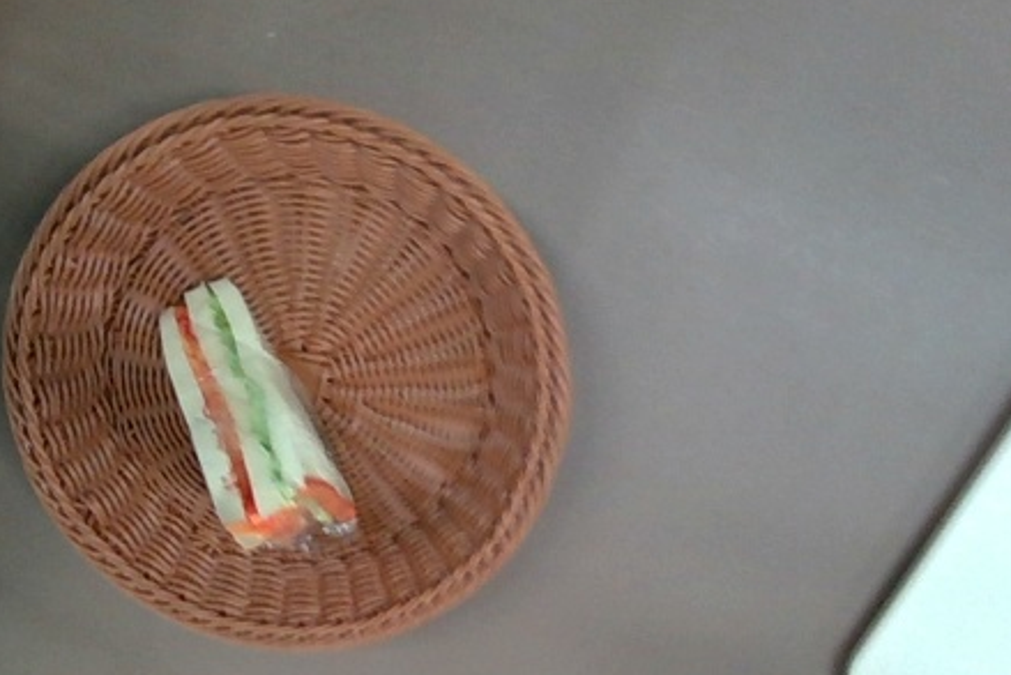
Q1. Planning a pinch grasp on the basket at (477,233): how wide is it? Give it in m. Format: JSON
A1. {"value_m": 0.292}

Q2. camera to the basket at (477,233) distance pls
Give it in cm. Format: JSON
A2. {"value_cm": 45.0}

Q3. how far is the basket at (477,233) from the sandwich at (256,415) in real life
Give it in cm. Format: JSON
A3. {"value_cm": 14.3}

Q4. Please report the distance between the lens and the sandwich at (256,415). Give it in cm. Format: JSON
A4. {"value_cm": 42.5}

